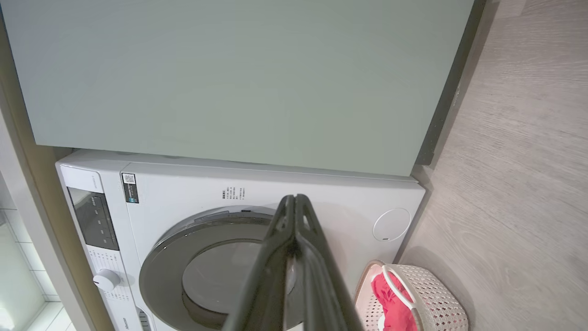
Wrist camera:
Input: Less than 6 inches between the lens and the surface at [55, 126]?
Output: No
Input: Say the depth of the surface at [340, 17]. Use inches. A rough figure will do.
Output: About 16 inches
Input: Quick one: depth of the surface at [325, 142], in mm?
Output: About 498 millimeters
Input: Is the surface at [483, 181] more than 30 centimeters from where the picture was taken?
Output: Yes
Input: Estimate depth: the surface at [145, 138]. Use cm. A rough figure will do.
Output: About 43 centimeters
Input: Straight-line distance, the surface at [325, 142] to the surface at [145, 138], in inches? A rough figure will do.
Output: About 14 inches
